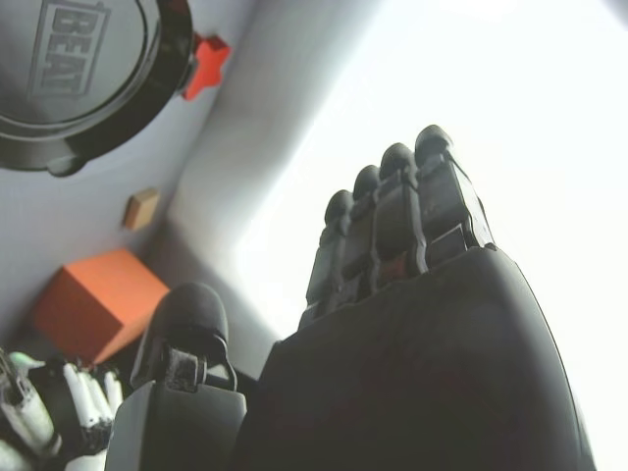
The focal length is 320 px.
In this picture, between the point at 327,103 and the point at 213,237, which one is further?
the point at 213,237

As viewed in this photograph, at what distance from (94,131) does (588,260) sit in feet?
1.624

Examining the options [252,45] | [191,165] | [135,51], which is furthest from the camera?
[191,165]

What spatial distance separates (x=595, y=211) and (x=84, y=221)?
1.757 ft

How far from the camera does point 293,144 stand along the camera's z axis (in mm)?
379

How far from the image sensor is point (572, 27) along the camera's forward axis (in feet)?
0.881

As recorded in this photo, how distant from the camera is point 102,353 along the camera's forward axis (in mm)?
388

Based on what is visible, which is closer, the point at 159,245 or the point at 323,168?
the point at 323,168

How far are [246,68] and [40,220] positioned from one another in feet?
0.806

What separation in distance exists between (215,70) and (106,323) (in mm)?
306

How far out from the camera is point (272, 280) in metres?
0.495

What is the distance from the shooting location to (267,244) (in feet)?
1.521

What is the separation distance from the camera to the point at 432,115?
331mm

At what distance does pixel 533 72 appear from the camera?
29.2 centimetres

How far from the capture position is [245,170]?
41.0 centimetres

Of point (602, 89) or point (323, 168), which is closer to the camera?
point (602, 89)

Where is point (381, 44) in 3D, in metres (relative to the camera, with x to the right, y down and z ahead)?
(0.043, -0.198, 0.309)

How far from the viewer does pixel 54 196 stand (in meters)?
0.277

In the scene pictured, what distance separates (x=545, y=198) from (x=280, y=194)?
0.304 m

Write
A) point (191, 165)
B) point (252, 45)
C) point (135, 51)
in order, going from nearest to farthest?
1. point (135, 51)
2. point (252, 45)
3. point (191, 165)

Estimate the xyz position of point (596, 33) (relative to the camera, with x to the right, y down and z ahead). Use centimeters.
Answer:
(22.0, -18.4, 26.6)

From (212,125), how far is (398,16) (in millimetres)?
235

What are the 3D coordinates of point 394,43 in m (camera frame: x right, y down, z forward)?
(0.056, -0.197, 0.307)
